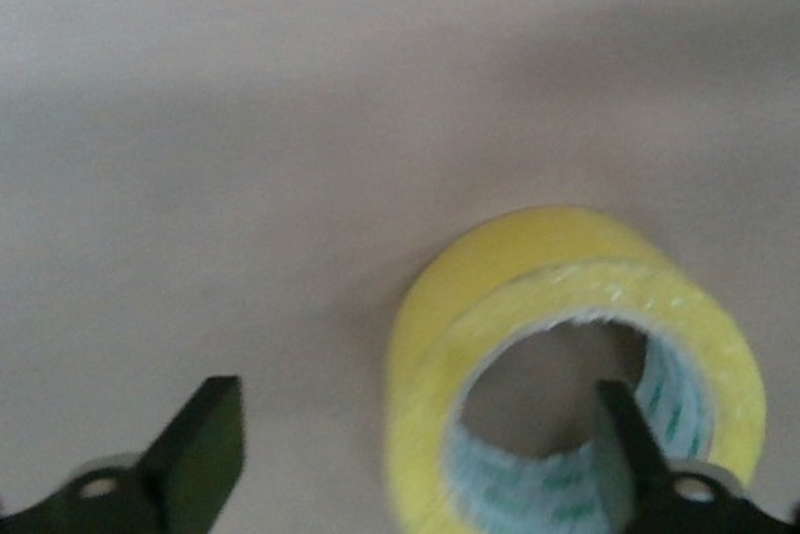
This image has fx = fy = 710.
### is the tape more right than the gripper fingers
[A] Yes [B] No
[A] Yes

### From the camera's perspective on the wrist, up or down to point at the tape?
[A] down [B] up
[A] down

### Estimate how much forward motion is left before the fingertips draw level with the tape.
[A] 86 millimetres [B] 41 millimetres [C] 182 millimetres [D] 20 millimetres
[B] 41 millimetres

